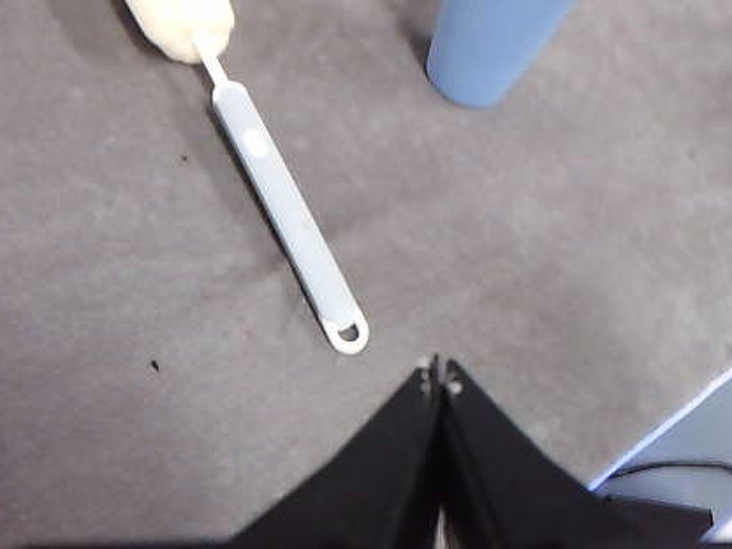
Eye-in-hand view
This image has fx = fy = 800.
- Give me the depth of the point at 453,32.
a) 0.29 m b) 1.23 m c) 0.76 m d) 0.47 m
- d
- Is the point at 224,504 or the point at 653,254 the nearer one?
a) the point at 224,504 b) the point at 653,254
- a
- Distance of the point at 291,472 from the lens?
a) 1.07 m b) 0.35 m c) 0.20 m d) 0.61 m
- b
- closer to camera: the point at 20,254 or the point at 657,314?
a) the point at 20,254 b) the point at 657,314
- a
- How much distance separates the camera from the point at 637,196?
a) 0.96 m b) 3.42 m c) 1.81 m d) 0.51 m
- d
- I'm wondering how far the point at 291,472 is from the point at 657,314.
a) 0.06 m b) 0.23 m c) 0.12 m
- b
